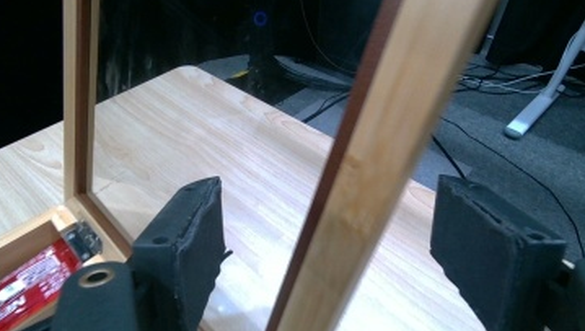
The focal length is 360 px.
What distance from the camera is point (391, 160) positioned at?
0.325 feet

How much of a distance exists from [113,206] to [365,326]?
0.21 m

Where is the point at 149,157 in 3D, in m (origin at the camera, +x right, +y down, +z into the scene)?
(-0.096, -0.005, 0.239)

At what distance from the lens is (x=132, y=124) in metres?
0.26

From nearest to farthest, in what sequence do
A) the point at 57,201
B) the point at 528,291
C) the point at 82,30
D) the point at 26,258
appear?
the point at 528,291 < the point at 82,30 < the point at 26,258 < the point at 57,201

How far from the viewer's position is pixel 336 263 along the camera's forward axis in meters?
0.12

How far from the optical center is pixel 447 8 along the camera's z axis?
8.3 cm

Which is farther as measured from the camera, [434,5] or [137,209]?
[137,209]

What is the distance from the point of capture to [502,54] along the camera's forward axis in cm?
180.9

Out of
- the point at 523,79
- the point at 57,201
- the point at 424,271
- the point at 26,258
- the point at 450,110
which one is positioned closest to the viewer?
the point at 26,258

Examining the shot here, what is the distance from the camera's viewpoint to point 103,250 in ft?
0.78

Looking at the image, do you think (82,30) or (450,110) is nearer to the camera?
(82,30)

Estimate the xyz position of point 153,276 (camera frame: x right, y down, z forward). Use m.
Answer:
(-0.027, 0.021, 0.068)

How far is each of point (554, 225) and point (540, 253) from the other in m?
1.33

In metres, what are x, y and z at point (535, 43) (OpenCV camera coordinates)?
(1.202, -0.605, 1.738)

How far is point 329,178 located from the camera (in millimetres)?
113

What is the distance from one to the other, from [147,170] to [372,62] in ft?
0.60

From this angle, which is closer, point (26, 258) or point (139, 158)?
point (139, 158)

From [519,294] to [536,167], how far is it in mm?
1512

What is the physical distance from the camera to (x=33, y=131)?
1.22 m

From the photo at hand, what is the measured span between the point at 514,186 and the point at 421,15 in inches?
54.18

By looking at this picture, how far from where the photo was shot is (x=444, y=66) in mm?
86

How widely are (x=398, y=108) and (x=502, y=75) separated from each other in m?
1.99
